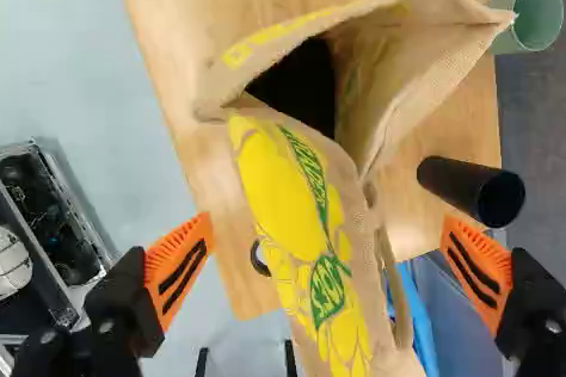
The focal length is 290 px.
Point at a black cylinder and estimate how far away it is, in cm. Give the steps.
Position in the image: (491, 196)
Opposite edges: (429, 157), (519, 211)
Apparent span = sqrt((519 - 429)**2 + (211 - 157)**2) = 105 px
Physical span ~ 16.6 cm
Depth = focal length * physical span / apparent span = 290 * 16.6 / 105 = 45.8 cm
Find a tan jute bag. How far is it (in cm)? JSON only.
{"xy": [404, 44], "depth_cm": 24.4}
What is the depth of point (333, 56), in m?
0.47
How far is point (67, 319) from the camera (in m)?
0.80
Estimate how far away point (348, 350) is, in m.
0.31
